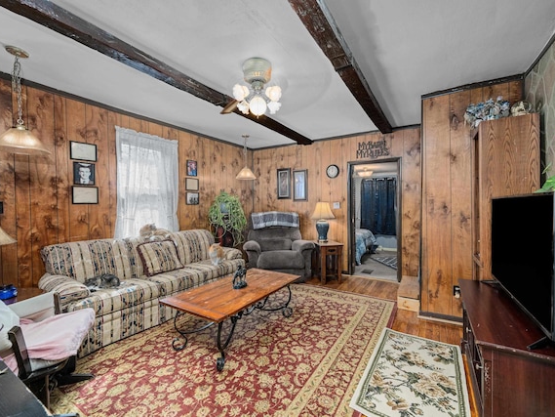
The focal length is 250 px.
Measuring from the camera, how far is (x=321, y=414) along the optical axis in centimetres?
153

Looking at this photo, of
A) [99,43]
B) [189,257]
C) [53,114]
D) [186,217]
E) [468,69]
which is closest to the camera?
[99,43]

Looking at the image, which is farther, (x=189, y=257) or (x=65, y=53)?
(x=189, y=257)

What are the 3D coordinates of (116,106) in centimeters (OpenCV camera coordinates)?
(-207, -131, 324)

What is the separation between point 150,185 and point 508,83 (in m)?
4.42

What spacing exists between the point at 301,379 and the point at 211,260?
2055 mm

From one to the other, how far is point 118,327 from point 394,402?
95.1 inches

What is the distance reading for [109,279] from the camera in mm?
2640

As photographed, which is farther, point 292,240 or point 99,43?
point 292,240

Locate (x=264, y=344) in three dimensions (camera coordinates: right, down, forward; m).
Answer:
(-0.11, 1.25, 2.29)

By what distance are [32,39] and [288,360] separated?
3.20 meters

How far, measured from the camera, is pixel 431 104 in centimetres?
275

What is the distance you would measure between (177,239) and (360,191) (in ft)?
19.0

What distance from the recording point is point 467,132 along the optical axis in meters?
2.56

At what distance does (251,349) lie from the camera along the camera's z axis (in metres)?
2.22

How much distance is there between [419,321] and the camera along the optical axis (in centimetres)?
269

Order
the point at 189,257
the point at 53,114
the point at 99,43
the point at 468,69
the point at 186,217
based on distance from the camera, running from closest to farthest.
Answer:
1. the point at 99,43
2. the point at 468,69
3. the point at 53,114
4. the point at 189,257
5. the point at 186,217

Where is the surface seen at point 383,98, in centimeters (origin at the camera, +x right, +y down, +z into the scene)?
(128, -133, 296)

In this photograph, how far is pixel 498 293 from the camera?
1.83 metres

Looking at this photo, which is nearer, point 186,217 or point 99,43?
point 99,43

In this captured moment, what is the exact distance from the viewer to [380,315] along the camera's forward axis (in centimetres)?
283

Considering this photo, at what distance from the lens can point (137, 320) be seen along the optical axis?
2.54 m

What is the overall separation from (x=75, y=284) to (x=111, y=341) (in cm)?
62
